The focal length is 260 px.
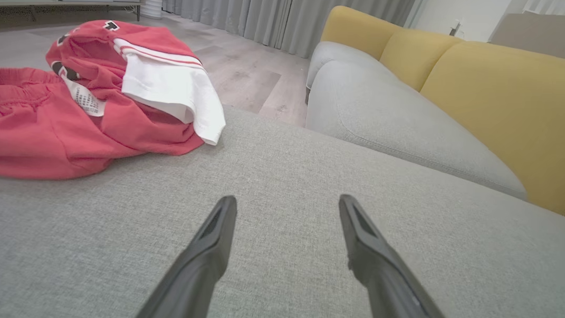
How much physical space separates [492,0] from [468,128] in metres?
1.250

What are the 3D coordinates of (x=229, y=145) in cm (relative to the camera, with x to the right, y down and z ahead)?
(-6.0, -1.5, 30.1)

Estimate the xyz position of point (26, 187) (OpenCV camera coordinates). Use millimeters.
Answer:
(-188, 21, 183)

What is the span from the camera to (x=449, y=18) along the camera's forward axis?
7.102ft

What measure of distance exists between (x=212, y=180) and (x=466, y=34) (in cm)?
229.5

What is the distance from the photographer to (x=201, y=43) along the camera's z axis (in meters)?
2.503

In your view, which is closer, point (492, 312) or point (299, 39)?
point (492, 312)

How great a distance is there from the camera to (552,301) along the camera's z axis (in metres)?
0.215

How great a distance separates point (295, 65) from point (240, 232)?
9.639 feet

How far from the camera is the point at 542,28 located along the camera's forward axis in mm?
1206

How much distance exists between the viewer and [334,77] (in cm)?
110.7

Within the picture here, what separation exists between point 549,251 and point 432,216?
16.8cm

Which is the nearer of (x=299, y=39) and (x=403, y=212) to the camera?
(x=403, y=212)

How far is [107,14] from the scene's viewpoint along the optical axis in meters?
2.367

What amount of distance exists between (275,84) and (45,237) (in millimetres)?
1971

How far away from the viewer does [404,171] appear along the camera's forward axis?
38.0 cm

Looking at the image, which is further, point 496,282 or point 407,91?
point 407,91

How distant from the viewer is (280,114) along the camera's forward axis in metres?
1.508

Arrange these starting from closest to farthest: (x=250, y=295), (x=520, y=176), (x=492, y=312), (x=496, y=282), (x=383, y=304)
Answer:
(x=383, y=304) < (x=250, y=295) < (x=492, y=312) < (x=496, y=282) < (x=520, y=176)

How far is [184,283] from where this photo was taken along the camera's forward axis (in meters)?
0.064

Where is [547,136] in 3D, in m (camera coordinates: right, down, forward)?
(0.748, -0.066, 0.695)

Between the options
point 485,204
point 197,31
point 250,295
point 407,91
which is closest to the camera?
point 250,295

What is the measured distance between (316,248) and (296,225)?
0.088ft
